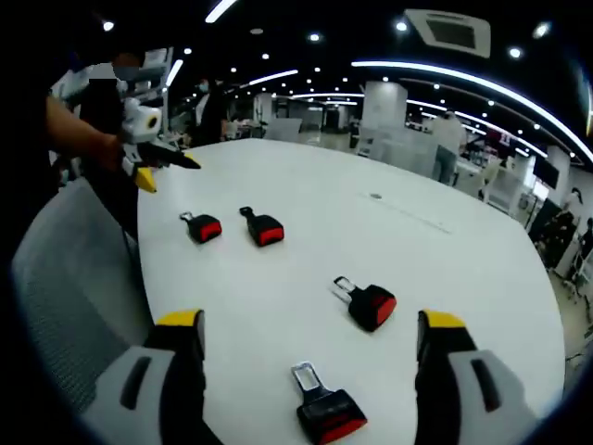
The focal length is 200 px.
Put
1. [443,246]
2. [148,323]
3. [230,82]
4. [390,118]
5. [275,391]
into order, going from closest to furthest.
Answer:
[275,391] < [148,323] < [443,246] < [390,118] < [230,82]

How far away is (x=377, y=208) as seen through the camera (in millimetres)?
499

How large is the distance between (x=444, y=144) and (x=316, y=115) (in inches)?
182.00

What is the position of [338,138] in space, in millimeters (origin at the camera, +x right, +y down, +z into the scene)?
(1020, -2555, 5177)

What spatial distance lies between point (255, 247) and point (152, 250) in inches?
8.16

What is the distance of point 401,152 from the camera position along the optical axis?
106.2 centimetres

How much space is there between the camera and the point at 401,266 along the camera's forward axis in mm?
300

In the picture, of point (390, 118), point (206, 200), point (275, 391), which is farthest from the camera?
point (390, 118)

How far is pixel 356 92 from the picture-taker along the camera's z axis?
4851 millimetres

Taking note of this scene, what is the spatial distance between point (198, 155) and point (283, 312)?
121.8 centimetres

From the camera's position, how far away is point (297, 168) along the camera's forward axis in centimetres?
78.3

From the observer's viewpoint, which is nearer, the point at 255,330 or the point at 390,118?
the point at 255,330

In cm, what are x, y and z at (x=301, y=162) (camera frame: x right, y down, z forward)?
(-0.8, -30.2, 88.3)

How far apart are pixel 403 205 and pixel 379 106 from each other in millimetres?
5217

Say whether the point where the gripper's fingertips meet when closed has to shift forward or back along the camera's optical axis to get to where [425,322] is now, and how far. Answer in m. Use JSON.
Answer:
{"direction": "back", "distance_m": 0.058}

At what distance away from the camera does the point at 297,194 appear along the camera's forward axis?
1.764 feet

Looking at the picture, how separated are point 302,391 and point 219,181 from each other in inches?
25.55

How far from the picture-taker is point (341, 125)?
5.46 meters

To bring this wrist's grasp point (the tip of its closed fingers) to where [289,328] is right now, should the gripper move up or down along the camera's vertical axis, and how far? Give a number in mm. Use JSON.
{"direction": "down", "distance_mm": 54}

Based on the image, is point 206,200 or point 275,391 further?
point 206,200

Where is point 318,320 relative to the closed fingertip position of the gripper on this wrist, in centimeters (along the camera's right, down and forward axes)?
(1.4, 4.9, 8.8)

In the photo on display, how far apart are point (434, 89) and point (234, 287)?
6177mm

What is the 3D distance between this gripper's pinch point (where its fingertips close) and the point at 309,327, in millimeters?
95

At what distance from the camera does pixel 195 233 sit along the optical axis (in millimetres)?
322

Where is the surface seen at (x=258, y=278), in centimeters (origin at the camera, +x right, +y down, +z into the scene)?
(-6.3, 7.3, 26.5)

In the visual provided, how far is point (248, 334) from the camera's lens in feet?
0.62

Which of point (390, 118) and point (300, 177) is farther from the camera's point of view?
point (390, 118)
